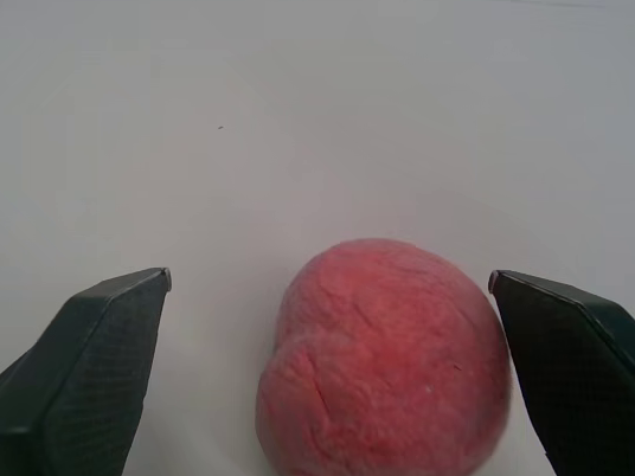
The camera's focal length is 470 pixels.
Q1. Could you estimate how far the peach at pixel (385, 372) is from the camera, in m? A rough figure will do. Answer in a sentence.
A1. In this image, the depth of the peach at pixel (385, 372) is roughly 0.08 m.

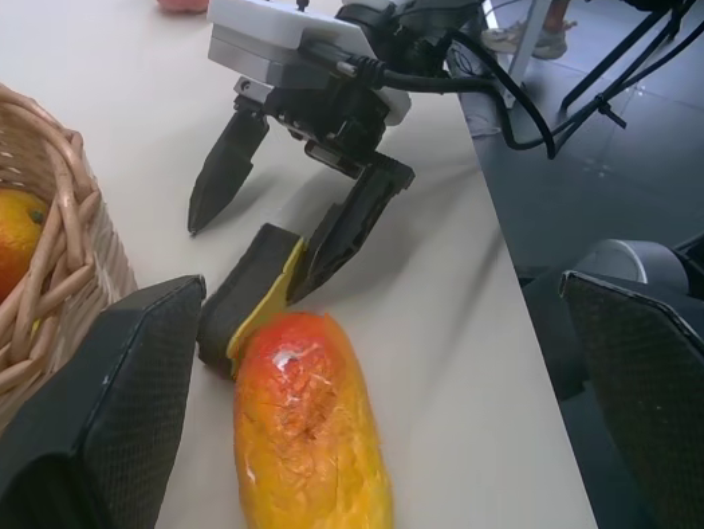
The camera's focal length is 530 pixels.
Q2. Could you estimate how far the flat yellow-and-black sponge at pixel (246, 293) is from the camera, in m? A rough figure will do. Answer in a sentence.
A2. In this image, the depth of the flat yellow-and-black sponge at pixel (246, 293) is roughly 0.23 m.

